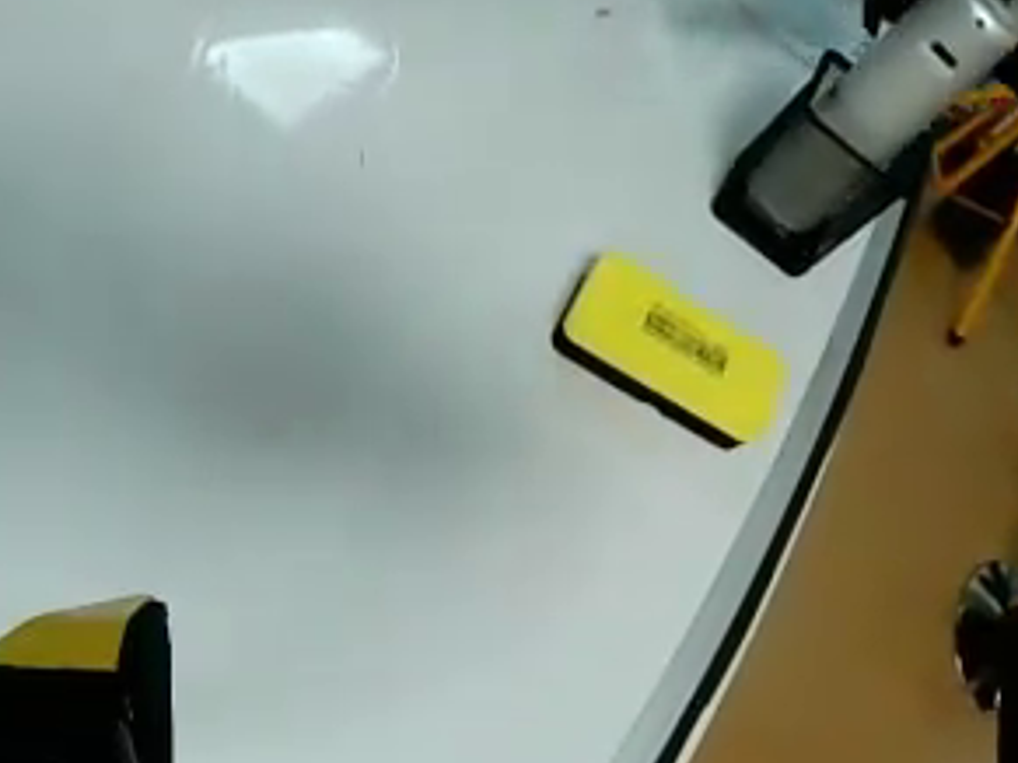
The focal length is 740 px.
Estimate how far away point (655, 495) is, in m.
0.329
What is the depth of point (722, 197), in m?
0.430
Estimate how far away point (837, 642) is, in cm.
120.9
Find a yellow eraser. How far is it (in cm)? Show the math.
Position in the image: (631, 330)
Opposite edges: (577, 295), (772, 412)
Size in the image = √((772 − 577)² + (412 − 295)²) = 227 px
True size ≈ 11.0 cm
Depth = focal length × true size / size in the image = 740 × 11.0 / 227 = 35.9 cm
